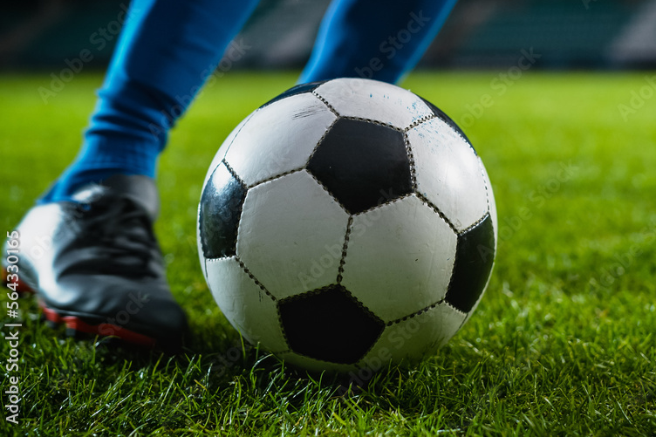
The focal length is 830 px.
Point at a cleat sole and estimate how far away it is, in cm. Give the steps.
Location: (78, 322)
Edges: (3, 285), (153, 346)
Span in pixels = sqrt((153 - 3)^2 + (346 - 285)^2) = 162 px
Physical span: about 13.3 cm
Depth = focal length * physical span / span in pixels = 830 * 13.3 / 162 = 68.1 cm
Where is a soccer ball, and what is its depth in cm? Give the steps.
Location: (346, 225)
Edges: (200, 225), (495, 228)
Span in pixels = sqrt((495 - 200)^2 + (228 - 225)^2) = 295 px
Physical span: about 22.1 cm
Depth = focal length * physical span / span in pixels = 830 * 22.1 / 295 = 62.2 cm
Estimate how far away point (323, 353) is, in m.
0.625
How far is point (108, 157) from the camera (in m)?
0.784
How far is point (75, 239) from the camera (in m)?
0.735
